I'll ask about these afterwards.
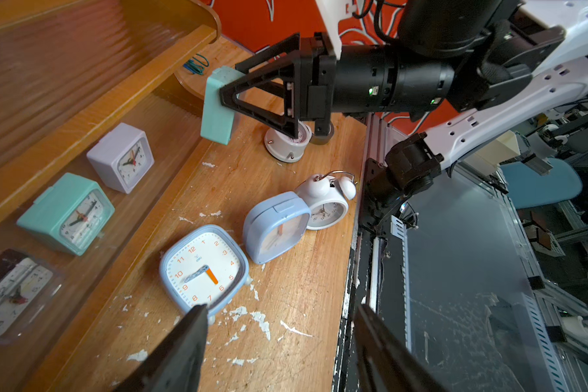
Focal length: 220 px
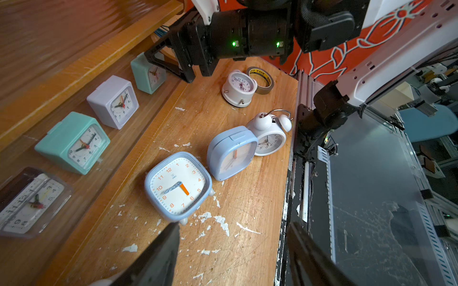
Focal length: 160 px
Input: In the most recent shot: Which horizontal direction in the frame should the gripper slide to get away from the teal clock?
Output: right
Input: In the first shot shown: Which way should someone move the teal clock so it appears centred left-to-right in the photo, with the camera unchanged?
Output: right
